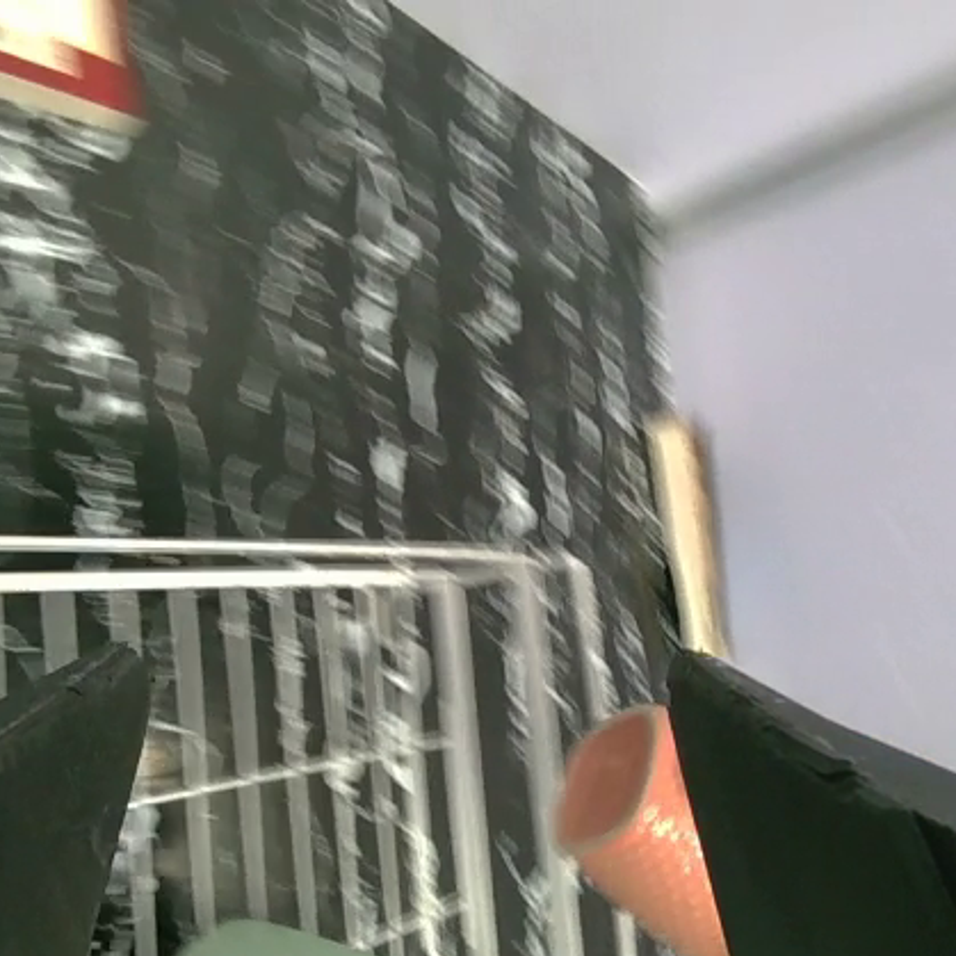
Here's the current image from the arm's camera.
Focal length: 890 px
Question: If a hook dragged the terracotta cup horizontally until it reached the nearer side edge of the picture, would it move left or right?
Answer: right

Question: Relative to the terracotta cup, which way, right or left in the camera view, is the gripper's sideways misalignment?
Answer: left

